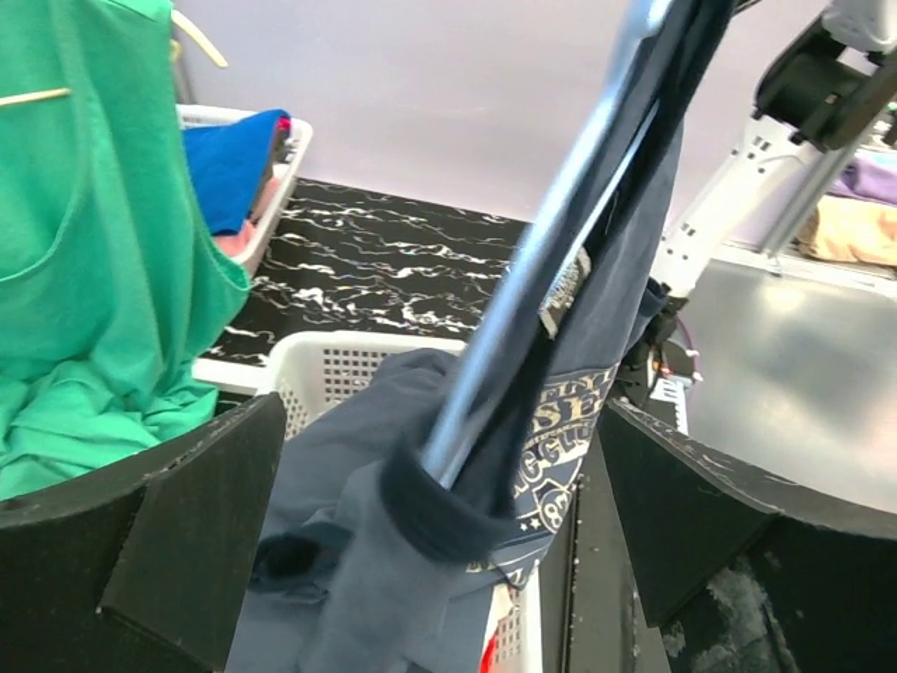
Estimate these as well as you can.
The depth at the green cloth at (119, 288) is 469 mm.
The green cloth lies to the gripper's left.
